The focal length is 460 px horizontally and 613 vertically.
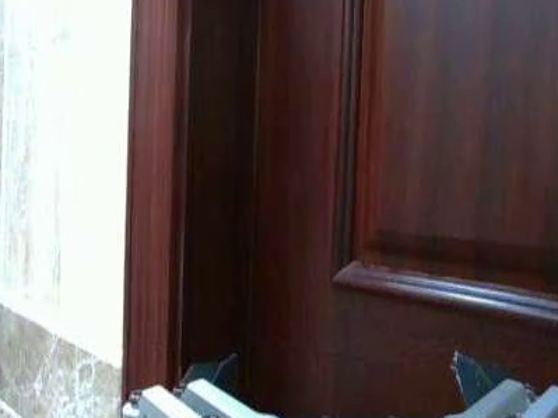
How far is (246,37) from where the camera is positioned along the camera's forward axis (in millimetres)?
525

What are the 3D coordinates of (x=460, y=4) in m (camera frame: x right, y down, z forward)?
(0.161, -0.136, 0.390)

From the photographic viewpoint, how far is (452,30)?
15.54 inches

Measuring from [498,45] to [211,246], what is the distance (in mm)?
321

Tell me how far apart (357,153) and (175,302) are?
21.9 cm

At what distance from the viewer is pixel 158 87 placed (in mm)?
480

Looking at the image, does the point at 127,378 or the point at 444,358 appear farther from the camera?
the point at 127,378

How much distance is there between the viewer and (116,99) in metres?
0.560

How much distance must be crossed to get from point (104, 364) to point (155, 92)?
0.243m

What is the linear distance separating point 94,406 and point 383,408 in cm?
34.1

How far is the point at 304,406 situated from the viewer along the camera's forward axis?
491 mm

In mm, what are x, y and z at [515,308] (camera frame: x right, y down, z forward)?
(192, 60, 352)

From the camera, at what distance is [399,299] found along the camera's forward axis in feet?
1.388

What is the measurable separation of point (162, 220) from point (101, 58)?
0.692 feet

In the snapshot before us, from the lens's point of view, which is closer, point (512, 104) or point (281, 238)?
point (512, 104)

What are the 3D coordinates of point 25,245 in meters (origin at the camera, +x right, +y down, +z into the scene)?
(-0.372, 0.041, 0.711)

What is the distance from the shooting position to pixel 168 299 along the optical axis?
474 mm

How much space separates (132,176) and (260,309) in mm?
178

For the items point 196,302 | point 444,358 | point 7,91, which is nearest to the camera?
point 444,358

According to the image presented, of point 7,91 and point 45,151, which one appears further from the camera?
point 7,91

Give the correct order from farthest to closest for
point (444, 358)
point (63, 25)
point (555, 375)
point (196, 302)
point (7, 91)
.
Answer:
1. point (7, 91)
2. point (63, 25)
3. point (196, 302)
4. point (444, 358)
5. point (555, 375)

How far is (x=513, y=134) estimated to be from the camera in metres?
0.359

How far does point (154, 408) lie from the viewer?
152 millimetres
